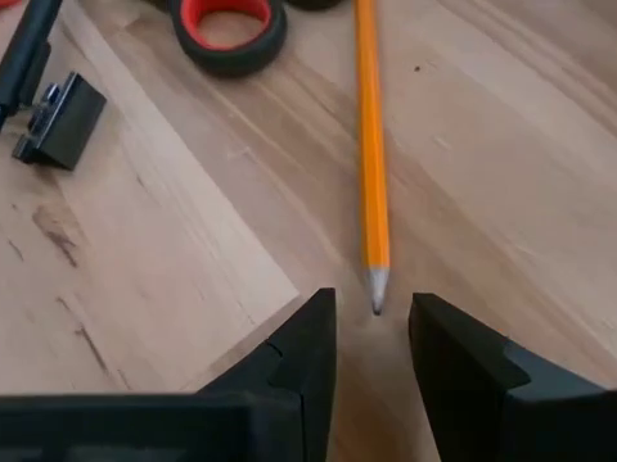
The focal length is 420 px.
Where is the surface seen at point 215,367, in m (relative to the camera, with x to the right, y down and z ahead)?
(-0.026, 0.038, 0.118)

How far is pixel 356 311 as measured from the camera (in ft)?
0.38

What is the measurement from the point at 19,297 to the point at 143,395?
0.13m

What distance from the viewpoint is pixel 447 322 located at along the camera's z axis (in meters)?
0.08

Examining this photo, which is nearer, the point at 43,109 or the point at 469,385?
the point at 469,385

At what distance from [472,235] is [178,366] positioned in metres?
0.09

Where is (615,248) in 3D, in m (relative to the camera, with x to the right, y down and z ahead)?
(0.083, 0.005, 0.106)

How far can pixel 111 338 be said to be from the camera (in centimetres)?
12.8

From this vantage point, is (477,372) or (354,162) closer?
(477,372)

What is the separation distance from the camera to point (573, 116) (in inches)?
4.85

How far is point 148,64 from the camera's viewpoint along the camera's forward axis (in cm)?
16.8

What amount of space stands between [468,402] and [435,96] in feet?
0.33

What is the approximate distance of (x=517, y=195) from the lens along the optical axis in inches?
4.63

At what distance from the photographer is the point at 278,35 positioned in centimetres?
15.4

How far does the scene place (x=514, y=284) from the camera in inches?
4.28

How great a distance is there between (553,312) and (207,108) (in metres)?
0.13

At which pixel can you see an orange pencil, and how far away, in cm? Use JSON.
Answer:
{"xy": [368, 141], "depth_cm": 13.0}

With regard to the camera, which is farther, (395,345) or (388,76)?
(388,76)
